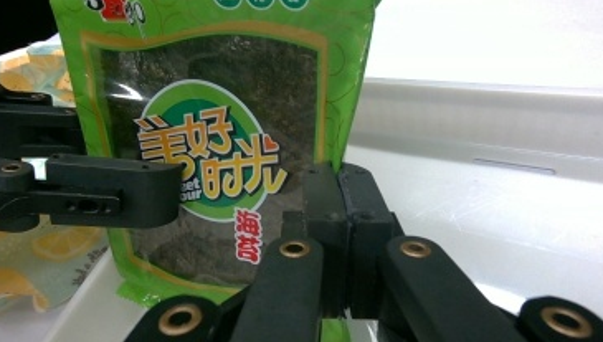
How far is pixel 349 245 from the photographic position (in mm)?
75

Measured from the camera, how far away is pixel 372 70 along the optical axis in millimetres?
255

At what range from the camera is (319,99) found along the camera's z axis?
0.096 metres

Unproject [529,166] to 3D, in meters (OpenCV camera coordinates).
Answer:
(0.111, -0.002, 0.173)

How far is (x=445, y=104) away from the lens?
18.2 centimetres

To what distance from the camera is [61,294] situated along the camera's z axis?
18.6 centimetres

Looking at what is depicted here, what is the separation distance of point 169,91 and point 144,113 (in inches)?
0.51

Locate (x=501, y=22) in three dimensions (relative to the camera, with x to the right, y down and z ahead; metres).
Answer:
(0.140, -0.104, 0.248)

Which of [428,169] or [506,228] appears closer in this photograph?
[506,228]

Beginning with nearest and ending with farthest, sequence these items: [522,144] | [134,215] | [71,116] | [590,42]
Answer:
1. [134,215]
2. [71,116]
3. [522,144]
4. [590,42]

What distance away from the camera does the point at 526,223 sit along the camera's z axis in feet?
0.517

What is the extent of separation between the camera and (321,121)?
0.322 ft

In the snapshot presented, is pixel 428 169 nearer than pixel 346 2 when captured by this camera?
No

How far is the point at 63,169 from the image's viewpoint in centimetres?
11.6

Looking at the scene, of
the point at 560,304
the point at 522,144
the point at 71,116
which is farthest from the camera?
the point at 522,144

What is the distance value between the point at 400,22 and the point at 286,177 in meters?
0.228

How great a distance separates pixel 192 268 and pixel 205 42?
3.35 inches

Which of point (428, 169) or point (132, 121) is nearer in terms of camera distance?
point (132, 121)

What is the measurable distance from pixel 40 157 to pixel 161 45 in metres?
0.091

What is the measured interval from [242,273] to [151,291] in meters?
0.058

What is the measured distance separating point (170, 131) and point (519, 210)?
15.2cm

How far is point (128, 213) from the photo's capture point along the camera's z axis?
0.351 ft

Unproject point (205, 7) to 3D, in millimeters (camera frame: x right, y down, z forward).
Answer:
(-25, -42, 92)
